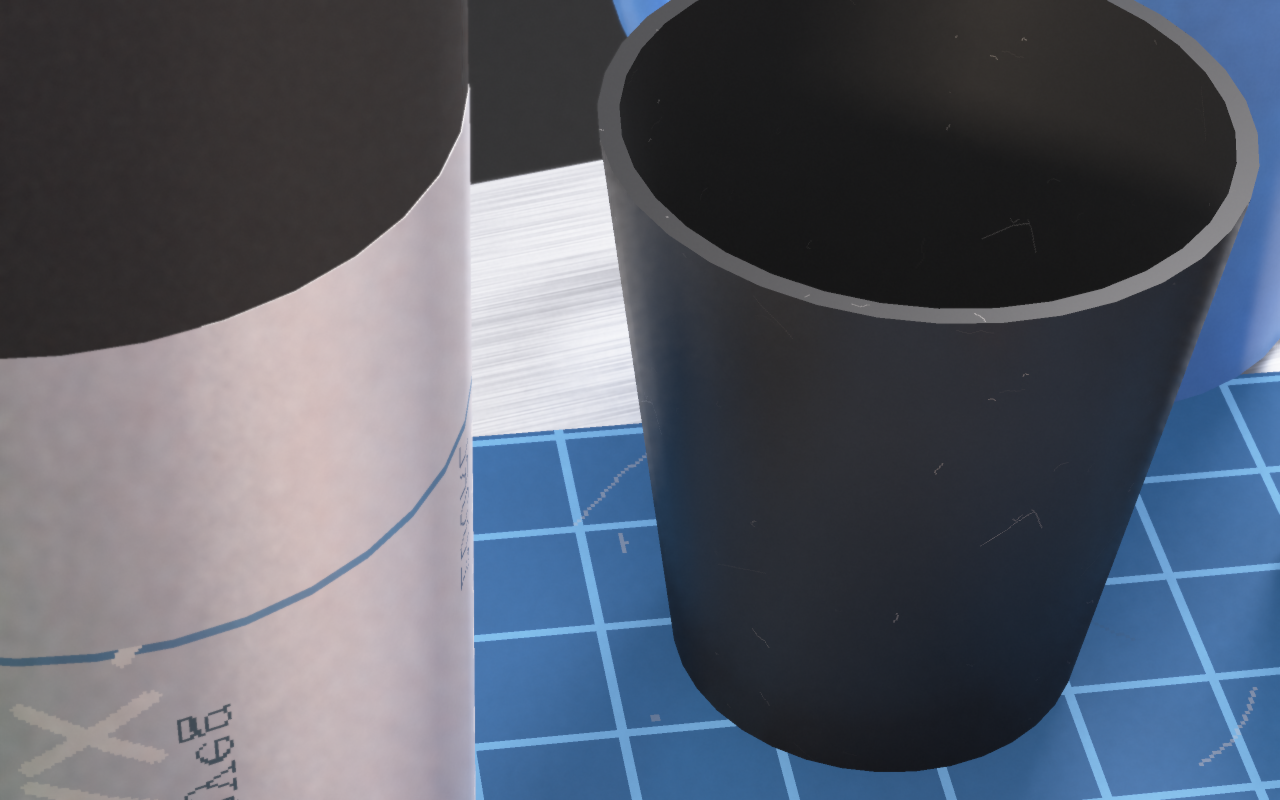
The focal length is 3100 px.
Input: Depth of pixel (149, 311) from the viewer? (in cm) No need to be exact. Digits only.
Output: 28
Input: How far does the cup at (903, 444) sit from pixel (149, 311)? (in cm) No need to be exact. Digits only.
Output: 15
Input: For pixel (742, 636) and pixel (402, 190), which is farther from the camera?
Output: pixel (742, 636)
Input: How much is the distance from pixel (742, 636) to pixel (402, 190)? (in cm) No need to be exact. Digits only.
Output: 16
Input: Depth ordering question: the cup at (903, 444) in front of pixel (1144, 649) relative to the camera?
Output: Yes
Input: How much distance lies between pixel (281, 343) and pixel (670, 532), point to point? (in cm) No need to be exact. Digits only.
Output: 16
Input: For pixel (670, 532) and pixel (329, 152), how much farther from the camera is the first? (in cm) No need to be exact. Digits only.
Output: 17
